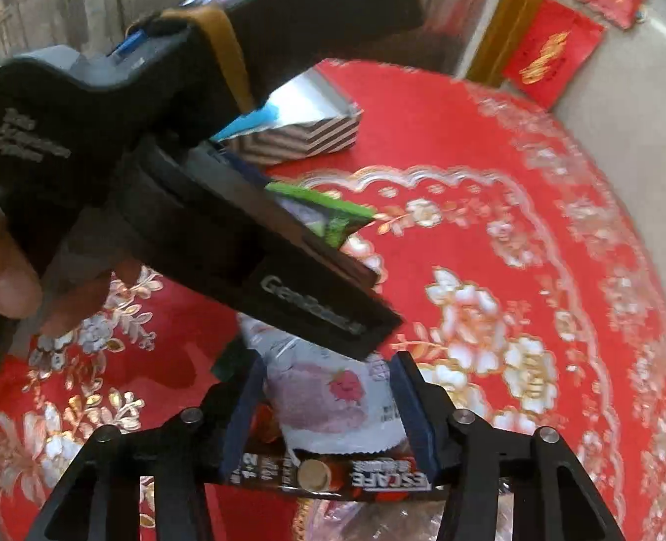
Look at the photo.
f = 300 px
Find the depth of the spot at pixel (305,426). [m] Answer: 0.104
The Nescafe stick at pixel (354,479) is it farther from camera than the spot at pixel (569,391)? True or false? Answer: False.
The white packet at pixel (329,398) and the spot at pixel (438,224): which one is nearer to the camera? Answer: white packet at pixel (329,398)
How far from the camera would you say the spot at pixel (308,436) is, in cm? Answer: 10.4
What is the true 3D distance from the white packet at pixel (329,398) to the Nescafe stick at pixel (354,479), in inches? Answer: 1.6
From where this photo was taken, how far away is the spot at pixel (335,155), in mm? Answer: 237
